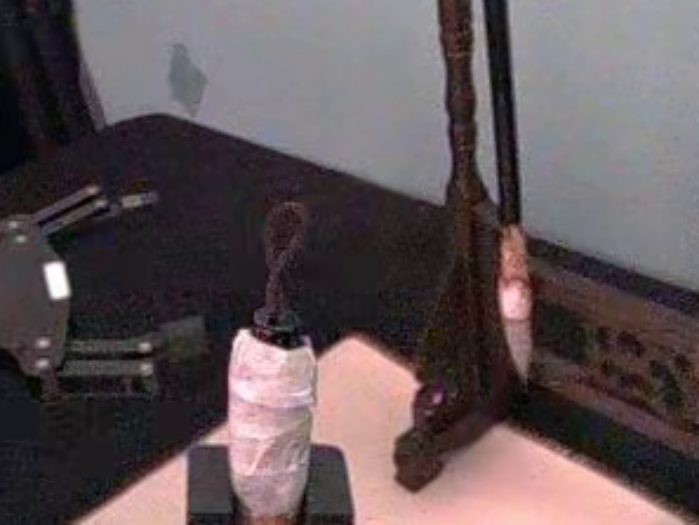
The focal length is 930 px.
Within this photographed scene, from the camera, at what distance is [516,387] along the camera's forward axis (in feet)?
1.478

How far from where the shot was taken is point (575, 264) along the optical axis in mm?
585

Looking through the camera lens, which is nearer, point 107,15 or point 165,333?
point 165,333

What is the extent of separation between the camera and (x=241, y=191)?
73.7 centimetres

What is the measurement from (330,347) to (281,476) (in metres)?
0.402

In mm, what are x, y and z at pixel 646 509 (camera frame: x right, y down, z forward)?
(123, 103, 421)

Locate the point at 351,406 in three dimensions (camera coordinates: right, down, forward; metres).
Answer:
(0.000, 0.075, 0.503)

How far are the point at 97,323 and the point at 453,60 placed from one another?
1.125 feet

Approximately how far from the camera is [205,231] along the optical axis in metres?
0.694

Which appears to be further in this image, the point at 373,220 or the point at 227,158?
the point at 227,158

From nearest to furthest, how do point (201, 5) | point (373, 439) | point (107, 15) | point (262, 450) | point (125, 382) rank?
point (262, 450) < point (125, 382) < point (373, 439) < point (201, 5) < point (107, 15)

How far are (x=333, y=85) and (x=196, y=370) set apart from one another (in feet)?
0.857

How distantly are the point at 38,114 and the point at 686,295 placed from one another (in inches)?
27.34

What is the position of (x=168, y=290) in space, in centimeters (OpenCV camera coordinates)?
(-12.4, 1.9, 62.9)

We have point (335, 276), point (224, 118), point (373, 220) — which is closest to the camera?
point (335, 276)

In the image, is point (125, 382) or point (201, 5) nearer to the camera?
point (125, 382)

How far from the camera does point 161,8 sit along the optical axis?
822mm

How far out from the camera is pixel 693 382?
35.9 centimetres

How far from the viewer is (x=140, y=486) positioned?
47.3 centimetres

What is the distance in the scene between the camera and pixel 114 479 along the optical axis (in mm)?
480

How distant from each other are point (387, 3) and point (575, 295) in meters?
0.303

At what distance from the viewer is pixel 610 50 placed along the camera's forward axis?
51.5 centimetres

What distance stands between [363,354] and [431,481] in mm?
104
